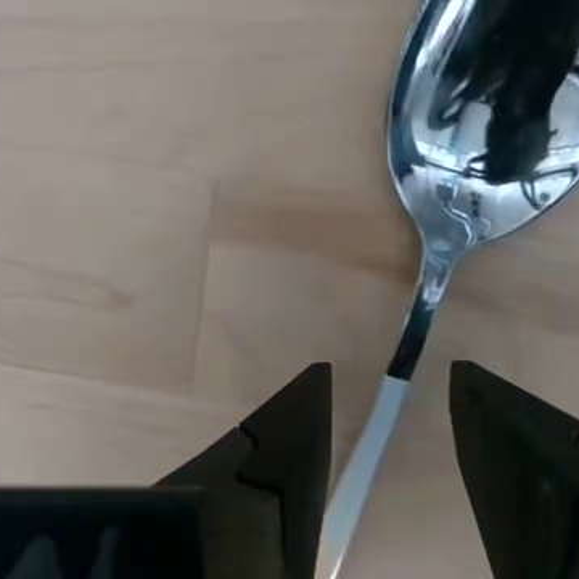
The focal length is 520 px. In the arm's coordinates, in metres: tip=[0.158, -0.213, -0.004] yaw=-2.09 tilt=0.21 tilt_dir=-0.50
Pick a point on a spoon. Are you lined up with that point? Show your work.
Spoon: at (520, 73)
Spot straight below the gripper: (386, 369)
Gap right in the picture ≈ 0.026 m
Gap up in the picture ≈ 0.062 m
Picture right, in the arm's axes = (cos(yaw), sin(yaw)) = (cos(-2.09), sin(-2.09)) = (-0.496, -0.868)
Picture up, in the arm's axes = (-sin(yaw), cos(yaw)) = (0.868, -0.496)
Move = gap right × picture right + gap up × picture up = 0.026 × (-0.496, -0.868) + 0.062 × (0.868, -0.496) = (0.041, -0.053) m
New position = tip + move = (0.158, -0.213) + (0.041, -0.053) = (0.199, -0.266) m
Distance to move = √(0.041² + (-0.053)²) = 0.067 m
Lined up (within 0.02 m)? 0.067 ≥ 0.02, so no
